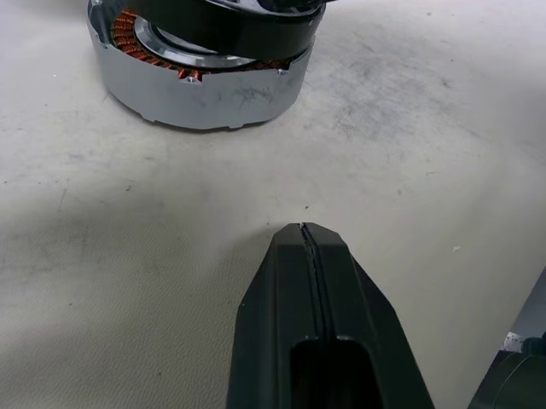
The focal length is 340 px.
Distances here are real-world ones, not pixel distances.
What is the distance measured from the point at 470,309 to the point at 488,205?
50 mm

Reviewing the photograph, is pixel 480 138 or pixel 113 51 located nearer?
pixel 113 51

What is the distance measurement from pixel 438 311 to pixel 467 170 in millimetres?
70

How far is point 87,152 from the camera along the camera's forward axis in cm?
11.7

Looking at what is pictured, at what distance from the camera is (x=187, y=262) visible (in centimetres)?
9.9

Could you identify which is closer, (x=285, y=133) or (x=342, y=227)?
(x=342, y=227)

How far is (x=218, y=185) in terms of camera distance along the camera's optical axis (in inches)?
4.64

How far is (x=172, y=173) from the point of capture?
118 mm

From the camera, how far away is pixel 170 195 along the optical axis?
4.41 inches

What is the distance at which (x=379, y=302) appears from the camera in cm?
6.6

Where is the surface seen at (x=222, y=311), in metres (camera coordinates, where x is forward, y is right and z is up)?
(0.092, -0.014, -0.029)

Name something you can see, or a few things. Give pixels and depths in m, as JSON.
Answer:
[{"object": "motor housing", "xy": [196, 94], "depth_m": 0.113}, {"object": "rotor", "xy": [239, 30], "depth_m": 0.101}]

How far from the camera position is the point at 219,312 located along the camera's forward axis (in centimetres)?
9.2

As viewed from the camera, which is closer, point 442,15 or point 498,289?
point 498,289

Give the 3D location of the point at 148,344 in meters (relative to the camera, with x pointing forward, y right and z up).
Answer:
(0.084, -0.032, -0.035)

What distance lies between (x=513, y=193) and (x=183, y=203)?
0.135 meters

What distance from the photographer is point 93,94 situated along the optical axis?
134 mm

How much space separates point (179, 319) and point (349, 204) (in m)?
0.069
